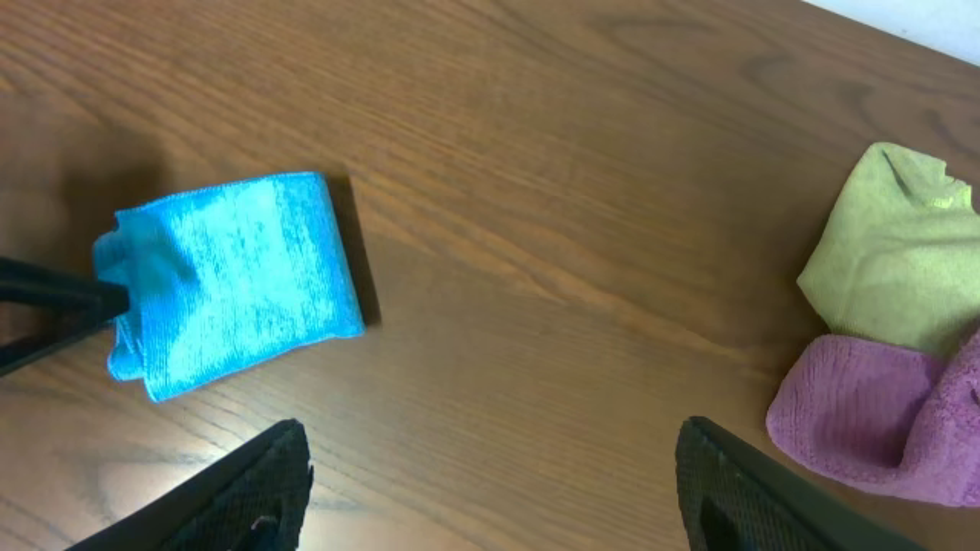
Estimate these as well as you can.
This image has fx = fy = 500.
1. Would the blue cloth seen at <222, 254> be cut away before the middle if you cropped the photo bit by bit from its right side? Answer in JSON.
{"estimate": "no"}
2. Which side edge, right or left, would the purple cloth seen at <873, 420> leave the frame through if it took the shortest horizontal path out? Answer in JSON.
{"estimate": "right"}
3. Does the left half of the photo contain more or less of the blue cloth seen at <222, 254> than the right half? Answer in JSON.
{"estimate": "more"}
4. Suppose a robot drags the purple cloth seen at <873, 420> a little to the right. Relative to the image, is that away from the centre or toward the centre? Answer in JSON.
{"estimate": "away from the centre"}
